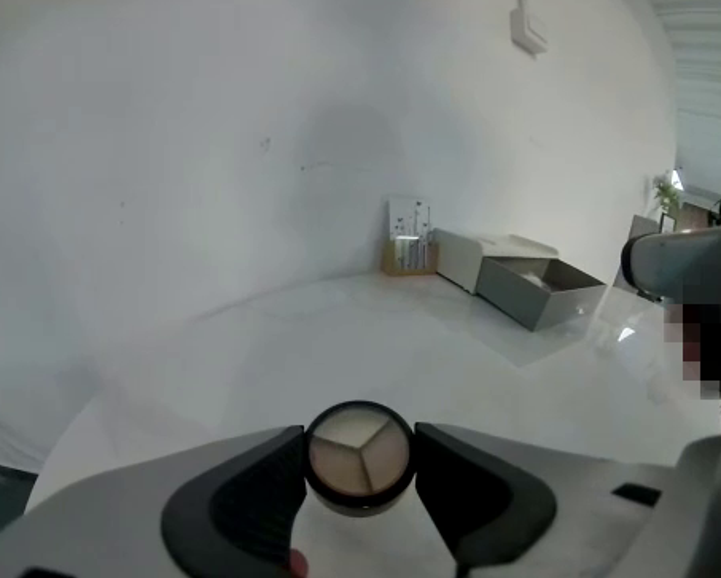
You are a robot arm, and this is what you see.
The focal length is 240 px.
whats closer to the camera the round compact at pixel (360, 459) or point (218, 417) round compact at pixel (360, 459)
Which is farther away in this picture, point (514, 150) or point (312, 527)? point (514, 150)
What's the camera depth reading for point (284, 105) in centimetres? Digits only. 31.1
